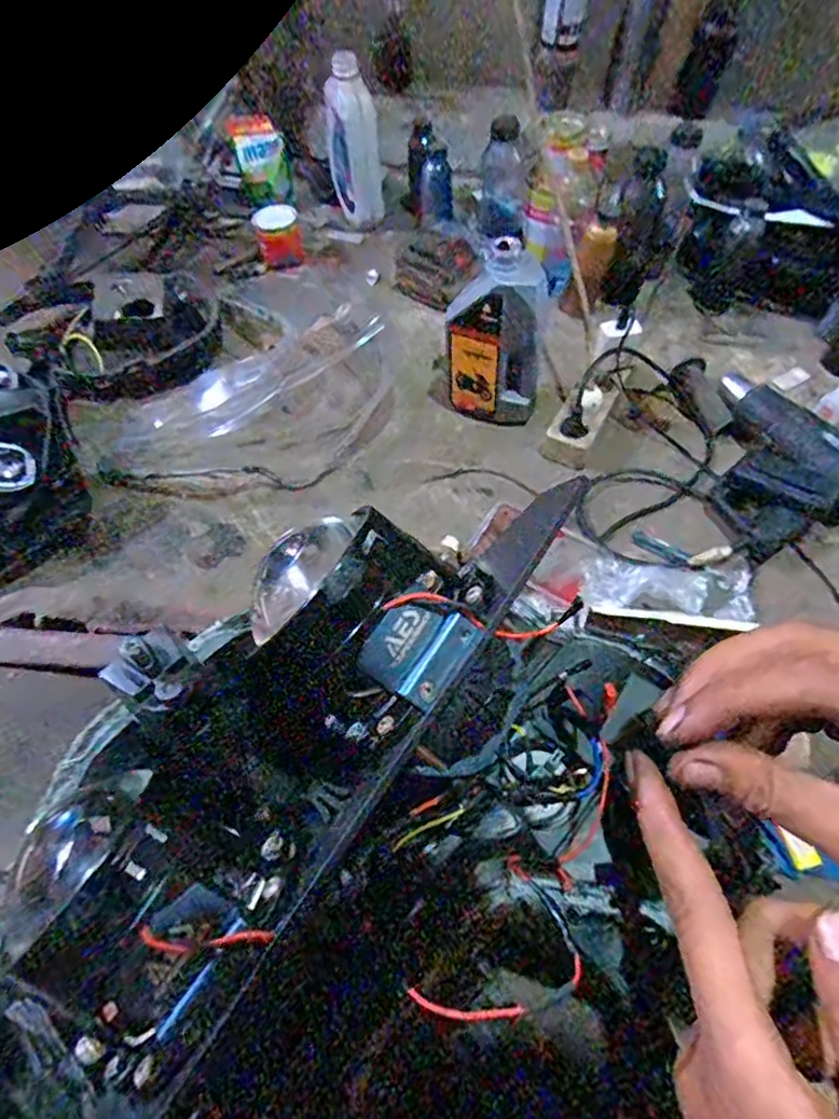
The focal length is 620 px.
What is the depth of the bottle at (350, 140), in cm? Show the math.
Edges: (344, 49), (360, 230)
Physical span ≈ 29.3 cm
Span in pixels = sqrt((360 - 344)^2 + (230 - 49)^2) = 182 px
Distance = focal length * physical span / span in pixels = 620 * 29.3 / 182 = 99.8 cm
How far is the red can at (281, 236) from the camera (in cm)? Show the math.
Edges: (271, 204), (287, 267)
Physical span ≈ 10.6 cm
Span in pixels = sqrt((287 - 271)^2 + (267 - 204)^2) = 65 px
Distance = focal length * physical span / span in pixels = 620 * 10.6 / 65 = 101.1 cm
